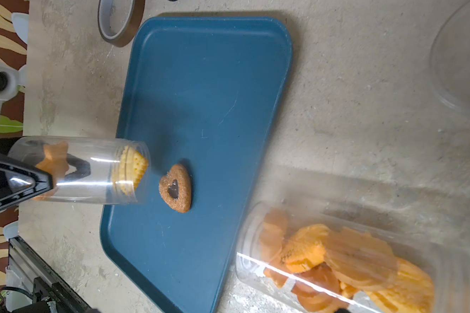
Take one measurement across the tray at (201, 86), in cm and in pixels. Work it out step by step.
Physical size: about 31.0 cm
Opposite edges: (141, 290), (223, 17)
Apparent size = sqrt((223 - 141)^2 + (290 - 17)^2) = 285 px
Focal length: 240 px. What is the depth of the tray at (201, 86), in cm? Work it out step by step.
Distance from the camera = focal length * physical size / apparent size = 240 * 31.0 / 285 = 26.1 cm
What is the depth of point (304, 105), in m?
0.201
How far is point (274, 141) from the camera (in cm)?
21.6
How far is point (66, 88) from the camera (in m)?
0.451
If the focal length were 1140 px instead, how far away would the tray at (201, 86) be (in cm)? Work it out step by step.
Distance from the camera = focal length * physical size / apparent size = 1140 * 31.0 / 285 = 124.0 cm
